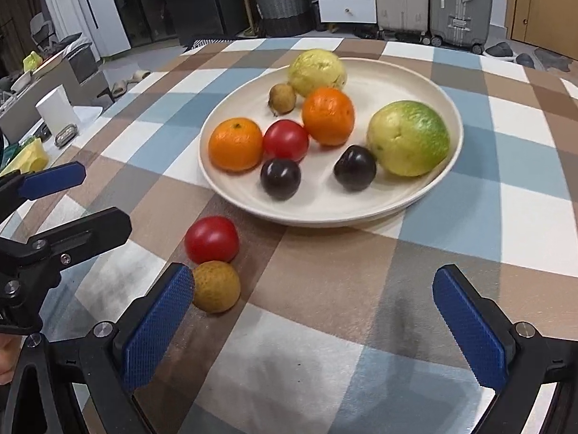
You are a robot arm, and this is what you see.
### A person stands across from the camera looking straight at it. To that person, is the round orange at (327, 108) on the left or right side of the red tomato at (211, 239)?
1) left 2) right
1) left

### Looking at a transparency of this image from its reverse side, is the yellow-green round fruit at (407, 136) to the left or right?
1) left 2) right
1) left

